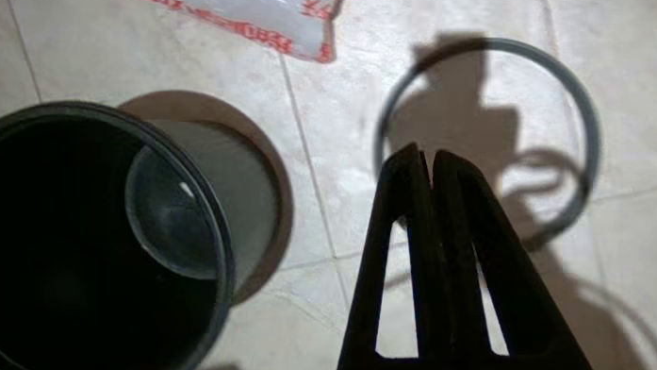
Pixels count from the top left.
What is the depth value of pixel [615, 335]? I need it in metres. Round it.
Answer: 0.69 metres
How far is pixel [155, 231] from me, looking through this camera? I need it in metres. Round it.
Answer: 0.77 metres
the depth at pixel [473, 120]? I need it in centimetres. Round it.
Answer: 68 centimetres
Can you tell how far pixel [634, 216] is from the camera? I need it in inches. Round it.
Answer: 26 inches
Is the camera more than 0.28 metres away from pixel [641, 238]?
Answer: yes
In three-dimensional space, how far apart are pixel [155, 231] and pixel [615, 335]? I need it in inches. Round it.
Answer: 22 inches
